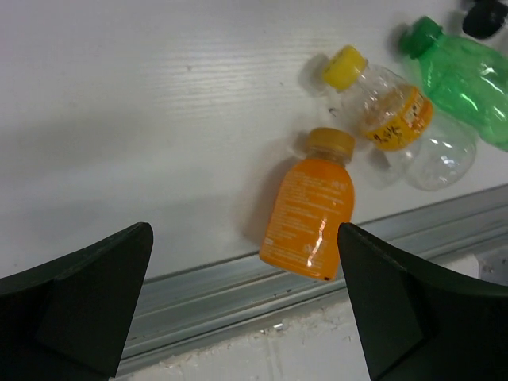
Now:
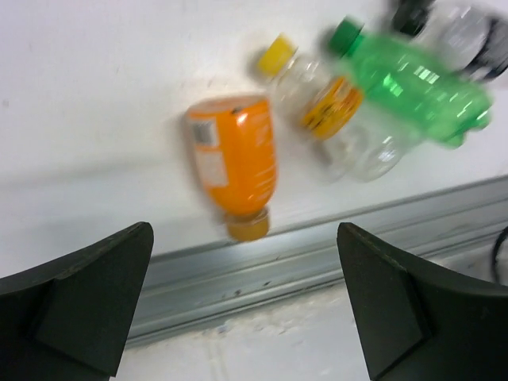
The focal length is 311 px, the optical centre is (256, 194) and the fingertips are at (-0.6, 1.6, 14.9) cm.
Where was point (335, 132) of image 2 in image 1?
[402, 147]
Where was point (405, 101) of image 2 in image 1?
[474, 107]
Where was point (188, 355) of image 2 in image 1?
[248, 353]
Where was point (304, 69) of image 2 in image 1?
[373, 84]
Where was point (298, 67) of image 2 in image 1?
[367, 82]
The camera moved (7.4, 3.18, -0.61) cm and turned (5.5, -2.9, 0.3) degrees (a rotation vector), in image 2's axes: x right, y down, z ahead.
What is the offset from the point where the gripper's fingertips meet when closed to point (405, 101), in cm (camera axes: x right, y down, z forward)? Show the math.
Same point in image 1: (474, 107)
Lens distortion: small
With the camera's turn undone = (474, 107) rotated by (-5.5, 2.9, -0.3) degrees = (493, 135)
Disparity in x = 493 - 405 = 88 px
Pixels from centre = 493 - 256 = 237 px
Depth = (focal length * move right - pixels from centre * move ahead) / disparity = (311 * 7.4 - 237 * (-0.61)) / 88 = (2301.4 - (-144.57)) / 88 = 2445.97 / 88 = 27.8 cm
Right of the camera ≈ 13.4 cm
Down from the camera ≈ -8.4 cm
From the fingertips = (right, down, depth) - fingertips = (13.4, -8.4, 27.8) - (-0.6, 1.6, 14.9) = (14.0, -10.0, 12.9) cm
If I closed now, would that point be between the fingertips? no
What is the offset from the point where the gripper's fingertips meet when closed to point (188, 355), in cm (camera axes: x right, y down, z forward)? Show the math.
Same point in image 1: (248, 353)
Lens distortion: small
With the camera's turn undone = (248, 353) rotated by (-5.5, 2.9, -0.3) degrees = (265, 393)
Disparity in x = 265 - 188 = 77 px
Pixels from centre = 265 - 256 = 9 px
Depth = (focal length * move right - pixels from centre * move ahead) / disparity = (311 * 7.4 - 9 * (-0.61)) / 77 = (2301.4 - (-5.49)) / 77 = 2306.89 / 77 = 30.0 cm
Right of the camera ≈ -6.6 cm
Down from the camera ≈ 15.7 cm
From the fingertips = (right, down, depth) - fingertips = (-6.6, 15.7, 30.0) - (-0.6, 1.6, 14.9) = (-6.0, 14.1, 15.1) cm
If I closed now, would that point be between the fingertips? no
